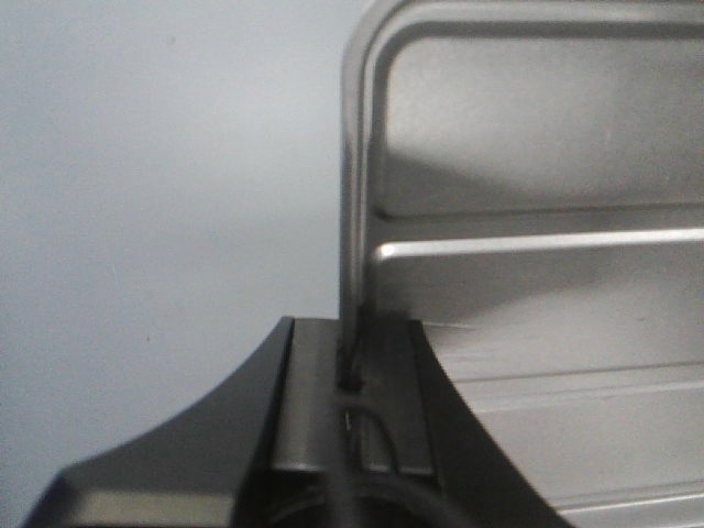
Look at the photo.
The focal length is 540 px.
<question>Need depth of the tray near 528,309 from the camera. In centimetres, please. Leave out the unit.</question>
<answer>13.2</answer>
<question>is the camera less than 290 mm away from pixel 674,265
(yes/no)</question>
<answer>Yes.</answer>
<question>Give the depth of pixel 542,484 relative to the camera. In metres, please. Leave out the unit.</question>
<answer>0.167</answer>
